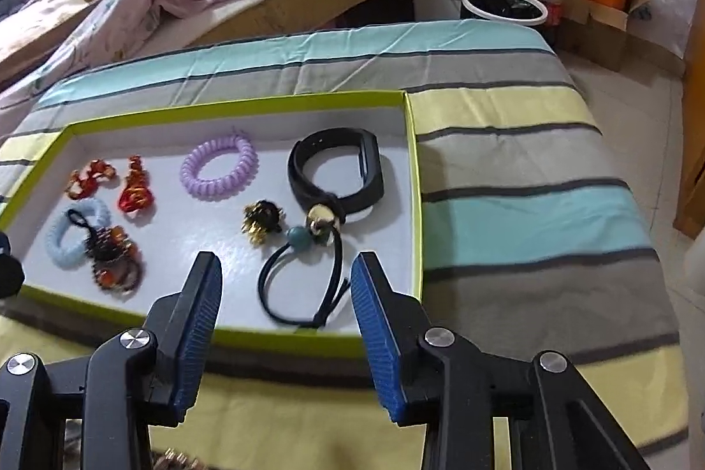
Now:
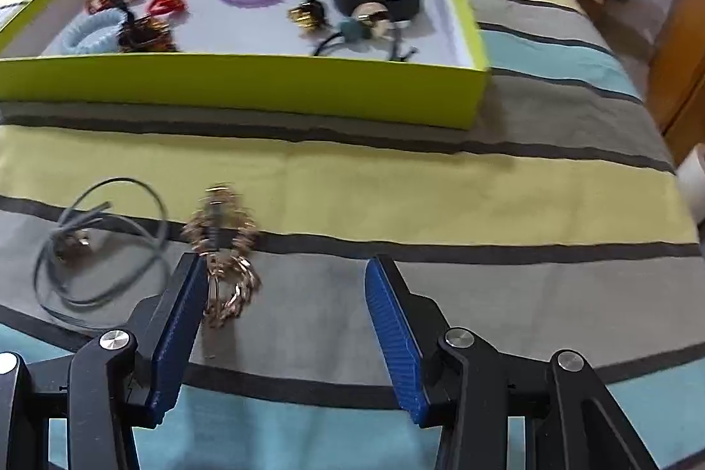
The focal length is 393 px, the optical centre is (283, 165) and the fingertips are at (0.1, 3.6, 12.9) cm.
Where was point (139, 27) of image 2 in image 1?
[102, 244]
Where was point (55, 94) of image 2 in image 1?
[44, 301]
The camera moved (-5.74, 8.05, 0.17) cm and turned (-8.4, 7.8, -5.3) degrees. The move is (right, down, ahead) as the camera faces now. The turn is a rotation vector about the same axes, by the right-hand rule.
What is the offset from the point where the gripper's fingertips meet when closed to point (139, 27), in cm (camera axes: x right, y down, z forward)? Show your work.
Match in image 1: (102, 244)
Lens distortion: too large to triangulate
Estimated depth ≈ 19.3 cm
Right of the camera ≈ -7.8 cm
Down from the camera ≈ -7.4 cm
From the fingertips = (right, down, depth) − fingertips = (-7.8, -7.4, 19.3) − (0.1, 3.6, 12.9) = (-7.9, -11.0, 6.4) cm
If I closed now, would that point be between the fingertips? no
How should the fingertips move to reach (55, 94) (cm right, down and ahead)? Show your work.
Match in image 1: (44, 301)
Lens distortion: too large to triangulate
Estimated depth ≈ 18.9 cm
Right of the camera ≈ -12.6 cm
Down from the camera ≈ -4.0 cm
From the fingertips = (right, down, depth) − fingertips = (-12.6, -4.0, 18.9) − (0.1, 3.6, 12.9) = (-12.7, -7.6, 6.0) cm
If I closed now, would that point be between the fingertips? no
